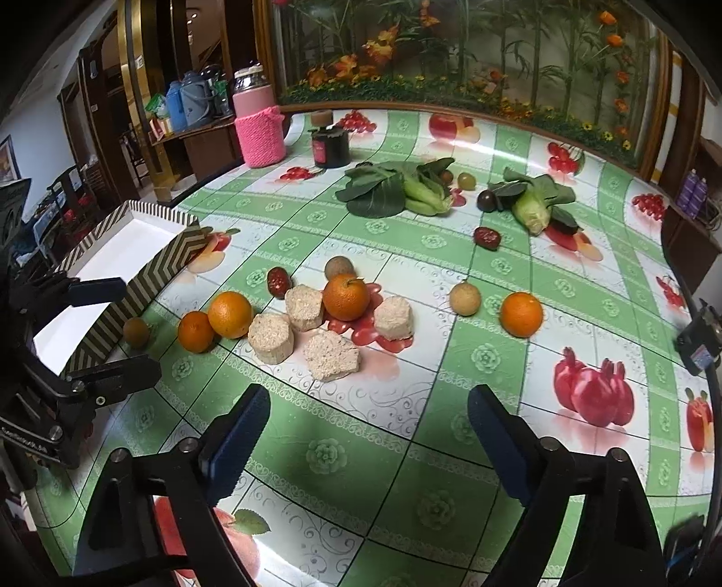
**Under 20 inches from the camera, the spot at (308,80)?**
Nope.

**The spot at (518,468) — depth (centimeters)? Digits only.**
6.2

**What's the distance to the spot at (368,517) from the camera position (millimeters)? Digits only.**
114

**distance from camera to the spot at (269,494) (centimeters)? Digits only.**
12.0

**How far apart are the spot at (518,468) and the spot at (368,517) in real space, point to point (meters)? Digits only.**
0.091

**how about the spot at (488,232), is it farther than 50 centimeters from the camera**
Nope.

